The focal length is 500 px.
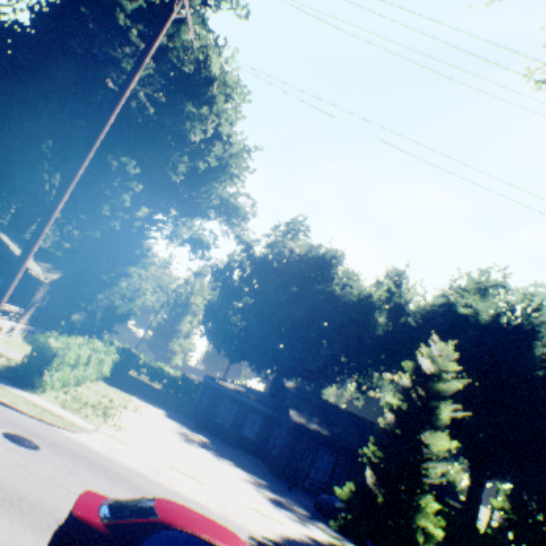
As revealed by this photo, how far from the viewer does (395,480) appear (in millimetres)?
20880

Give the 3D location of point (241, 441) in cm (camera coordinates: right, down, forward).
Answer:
(-248, 1172, 3713)

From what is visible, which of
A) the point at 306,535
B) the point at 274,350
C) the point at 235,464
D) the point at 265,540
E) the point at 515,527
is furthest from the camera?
the point at 515,527

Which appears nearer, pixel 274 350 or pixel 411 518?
pixel 411 518

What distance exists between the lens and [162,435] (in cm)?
2582

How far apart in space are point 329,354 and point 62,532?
5352cm

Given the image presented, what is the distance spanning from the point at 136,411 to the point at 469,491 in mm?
31599

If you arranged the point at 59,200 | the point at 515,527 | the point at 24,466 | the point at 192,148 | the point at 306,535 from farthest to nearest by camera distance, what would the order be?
1. the point at 515,527
2. the point at 192,148
3. the point at 306,535
4. the point at 24,466
5. the point at 59,200

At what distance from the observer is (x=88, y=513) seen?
23.8ft

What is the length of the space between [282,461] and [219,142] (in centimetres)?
2677

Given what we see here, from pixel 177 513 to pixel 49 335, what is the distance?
1454 centimetres

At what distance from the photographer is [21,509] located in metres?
9.29

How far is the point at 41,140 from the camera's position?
31.1 meters

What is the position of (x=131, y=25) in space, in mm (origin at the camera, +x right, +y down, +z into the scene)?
(-9309, -16278, 30688)

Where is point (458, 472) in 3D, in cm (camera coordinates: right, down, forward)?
(2512, 2717, 7719)

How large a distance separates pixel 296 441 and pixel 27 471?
2352cm

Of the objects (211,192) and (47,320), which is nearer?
(47,320)

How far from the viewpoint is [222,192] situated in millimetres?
49628

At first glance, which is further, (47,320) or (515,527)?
(515,527)

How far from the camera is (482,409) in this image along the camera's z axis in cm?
4099

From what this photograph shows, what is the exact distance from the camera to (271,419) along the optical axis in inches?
1488

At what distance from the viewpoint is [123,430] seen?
71.2 feet

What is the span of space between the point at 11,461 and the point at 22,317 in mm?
24284
